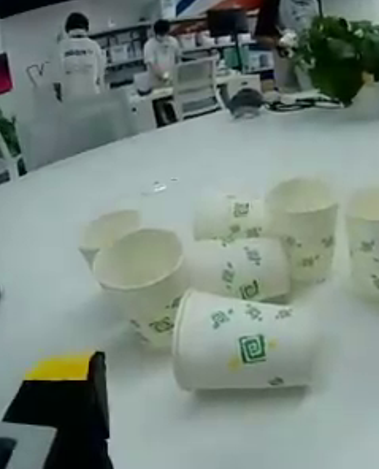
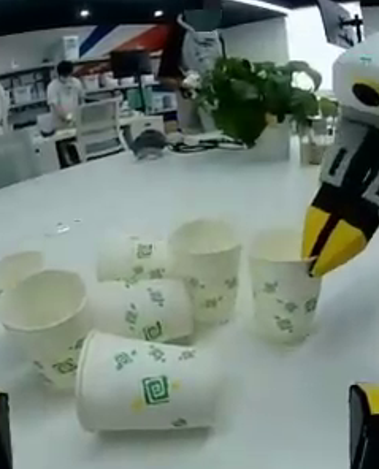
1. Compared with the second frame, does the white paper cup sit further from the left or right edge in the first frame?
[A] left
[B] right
A
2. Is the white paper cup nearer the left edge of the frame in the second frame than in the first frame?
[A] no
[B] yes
B
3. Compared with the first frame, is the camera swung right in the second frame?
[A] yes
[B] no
A
